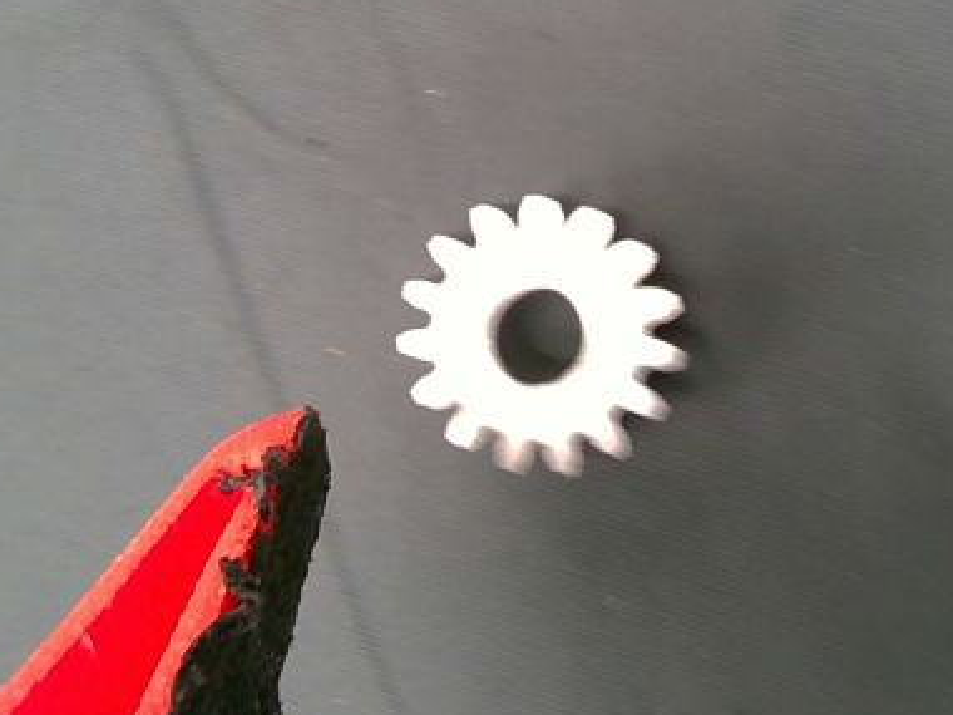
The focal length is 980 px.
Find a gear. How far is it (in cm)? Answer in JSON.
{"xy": [552, 249], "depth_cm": 14.2}
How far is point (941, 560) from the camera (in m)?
0.159
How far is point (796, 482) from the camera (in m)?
0.162
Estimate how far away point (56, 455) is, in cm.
17.7
